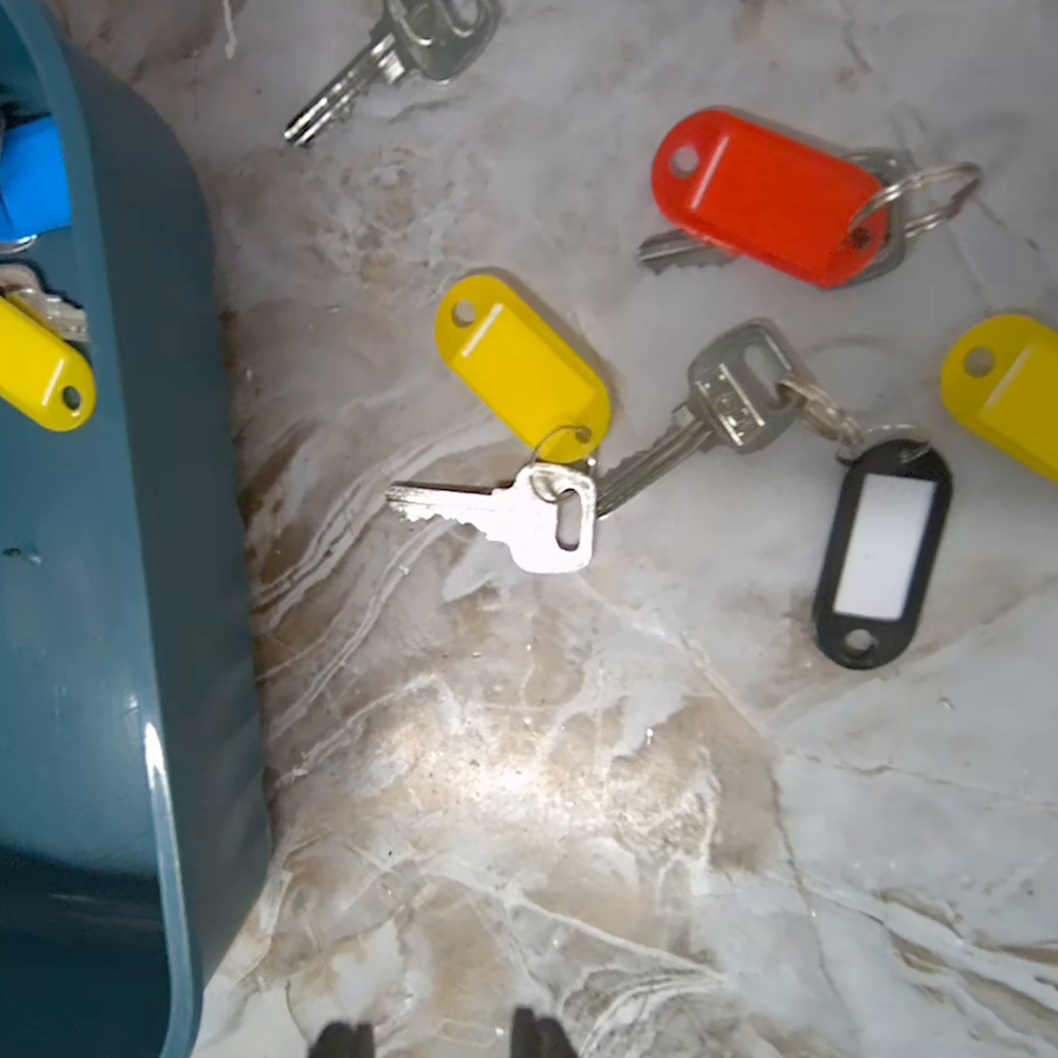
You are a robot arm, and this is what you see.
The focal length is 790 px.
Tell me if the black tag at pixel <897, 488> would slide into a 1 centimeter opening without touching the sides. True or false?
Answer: false
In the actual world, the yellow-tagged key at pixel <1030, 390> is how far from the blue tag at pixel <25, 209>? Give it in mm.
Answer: ~236 millimeters
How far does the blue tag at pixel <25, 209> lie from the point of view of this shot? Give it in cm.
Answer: ~20.1 centimeters
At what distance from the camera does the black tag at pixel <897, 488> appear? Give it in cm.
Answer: ~17.2 centimeters
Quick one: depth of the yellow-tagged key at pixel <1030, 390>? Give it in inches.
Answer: ~6.4 inches
